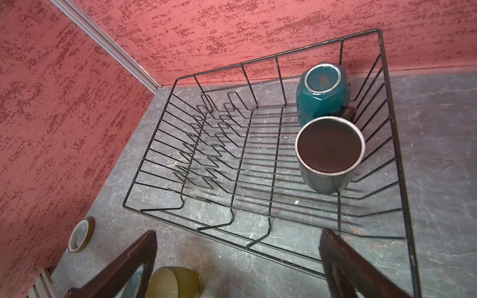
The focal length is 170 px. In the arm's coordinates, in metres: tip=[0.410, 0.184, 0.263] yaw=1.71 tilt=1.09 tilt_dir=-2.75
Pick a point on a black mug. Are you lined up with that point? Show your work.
Black mug: pixel (330, 155)
Where the gripper would land, going straight down: (297, 251)
Offset right in the picture ≈ 0.076 m
Offset up in the picture ≈ 0.094 m
Picture right, in the arm's axes = (cos(yaw), sin(yaw)) = (cos(1.71), sin(1.71)) = (-0.139, 0.990)
Picture up, in the arm's axes = (-sin(yaw), cos(yaw)) = (-0.990, -0.139)
Move = offset right · picture right + offset up · picture up = 0.076 · (-0.139, 0.990) + 0.094 · (-0.990, -0.139) = (-0.104, 0.062) m
Target = tip + move = (0.410, 0.184) + (-0.104, 0.062) = (0.306, 0.246) m
Distance to move = √((-0.104)² + 0.062²) = 0.121 m
Lined up (within 0.02 m)? 0.121 ≥ 0.02, so no
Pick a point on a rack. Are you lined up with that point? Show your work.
Rack: pixel (258, 165)
Where the gripper would land, going straight down: (297, 251)
Offset right in the picture ≈ -0.054 m
Offset up in the picture ≈ 0.157 m
Picture right, in the arm's axes = (cos(yaw), sin(yaw)) = (cos(1.71), sin(1.71)) = (-0.139, 0.990)
Picture up, in the arm's axes = (-sin(yaw), cos(yaw)) = (-0.990, -0.139)
Move = offset right · picture right + offset up · picture up = -0.054 · (-0.139, 0.990) + 0.157 · (-0.990, -0.139) = (-0.148, -0.075) m
Target = tip + move = (0.410, 0.184) + (-0.148, -0.075) = (0.262, 0.109) m
Distance to move = √((-0.148)² + (-0.075)²) = 0.166 m
Lined up (within 0.02 m)? 0.166 ≥ 0.02, so no
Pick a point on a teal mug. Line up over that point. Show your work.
Teal mug: pixel (322, 98)
Where the gripper would land, going straight down: (297, 251)
Offset right in the picture ≈ 0.086 m
Offset up in the picture ≈ 0.170 m
Picture right, in the arm's axes = (cos(yaw), sin(yaw)) = (cos(1.71), sin(1.71)) = (-0.139, 0.990)
Picture up, in the arm's axes = (-sin(yaw), cos(yaw)) = (-0.990, -0.139)
Move = offset right · picture right + offset up · picture up = 0.086 · (-0.139, 0.990) + 0.170 · (-0.990, -0.139) = (-0.180, 0.062) m
Target = tip + move = (0.410, 0.184) + (-0.180, 0.062) = (0.230, 0.246) m
Distance to move = √((-0.180)² + 0.062²) = 0.190 m
Lined up before moving (within 0.02 m)? 0.190 ≥ 0.02, so no
